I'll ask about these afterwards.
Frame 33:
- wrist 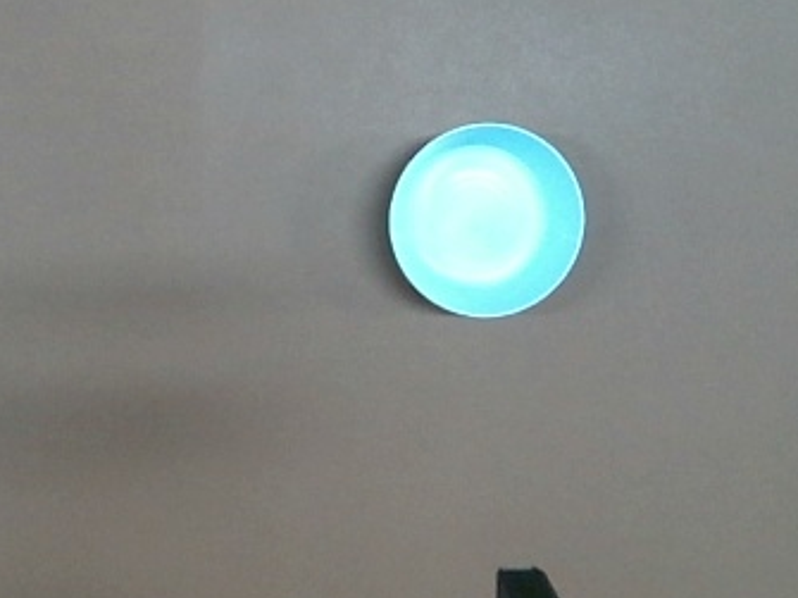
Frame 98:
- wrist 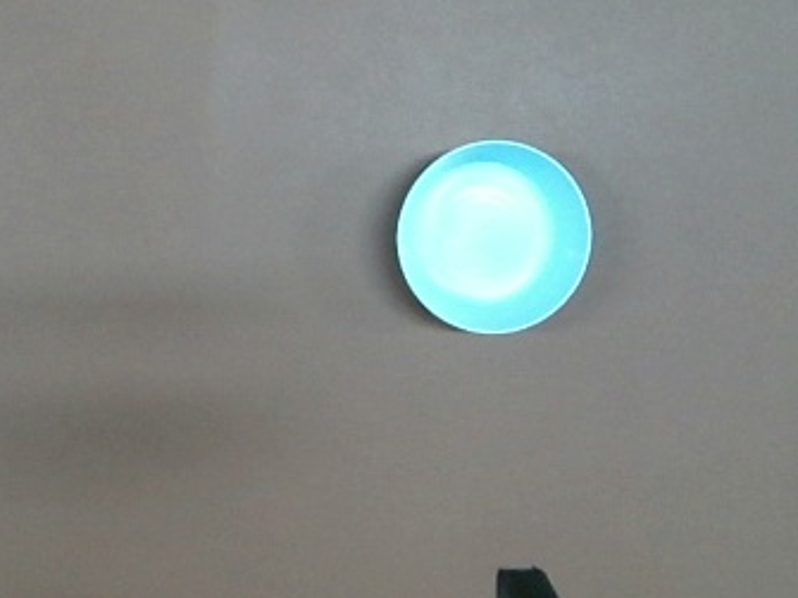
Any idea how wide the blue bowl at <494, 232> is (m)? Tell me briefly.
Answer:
About 0.12 meters, judging by the image.
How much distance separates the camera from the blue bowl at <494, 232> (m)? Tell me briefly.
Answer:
0.61 meters.
